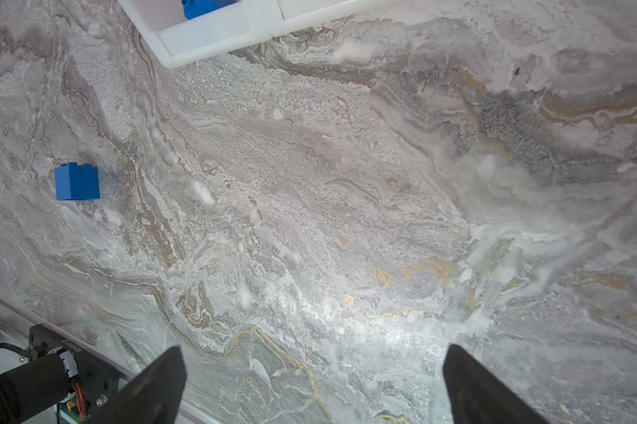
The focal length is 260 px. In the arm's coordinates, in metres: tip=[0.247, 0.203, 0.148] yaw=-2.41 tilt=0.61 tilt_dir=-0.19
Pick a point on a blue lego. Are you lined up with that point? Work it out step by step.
Blue lego: at (77, 182)
Where the gripper would land if lowered vertically: (372, 275)
Gap right in the image: about -0.358 m
Gap up in the image: about 0.086 m
Image right, in the arm's axes = (cos(yaw), sin(yaw)) = (cos(-2.41), sin(-2.41)) = (-0.744, -0.668)
Image up, in the arm's axes = (-sin(yaw), cos(yaw)) = (0.668, -0.744)
Move = gap right * image right + gap up * image up = -0.358 * (-0.744, -0.668) + 0.086 * (0.668, -0.744) = (0.324, 0.175) m
Goal = tip + move = (0.247, 0.203) + (0.324, 0.175) = (0.571, 0.378) m
Distance to move = sqrt(0.324^2 + 0.175^2) = 0.368 m
Lined up (within 0.02 m)? 0.368 >= 0.02, so no
